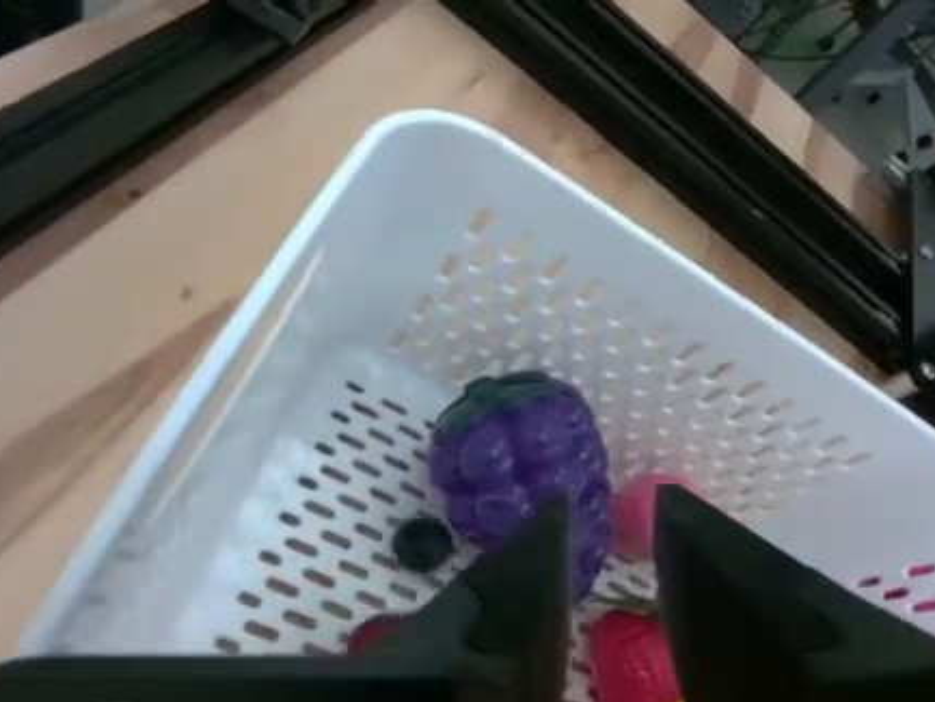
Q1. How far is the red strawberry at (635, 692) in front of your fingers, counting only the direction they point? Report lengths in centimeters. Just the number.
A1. 5.0

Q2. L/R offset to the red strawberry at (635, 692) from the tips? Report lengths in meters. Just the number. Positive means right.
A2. 0.014

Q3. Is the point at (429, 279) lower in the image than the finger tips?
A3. no

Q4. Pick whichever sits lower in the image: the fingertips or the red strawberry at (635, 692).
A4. the red strawberry at (635, 692)

